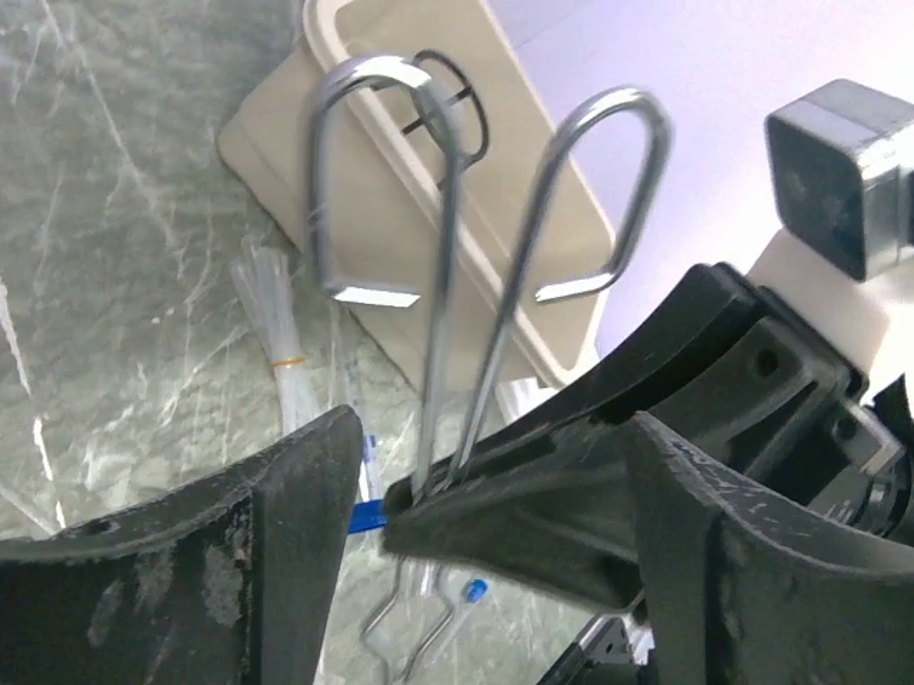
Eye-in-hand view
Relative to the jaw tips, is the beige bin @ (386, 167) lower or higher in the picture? In the picture, the beige bin @ (386, 167) appears higher than the jaw tips.
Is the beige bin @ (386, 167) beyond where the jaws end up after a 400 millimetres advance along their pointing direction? no
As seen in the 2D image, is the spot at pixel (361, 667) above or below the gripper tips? In the 2D image, the spot at pixel (361, 667) is below the gripper tips.
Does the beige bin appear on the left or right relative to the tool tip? To bring the tool in line with the beige bin, nudge it left.
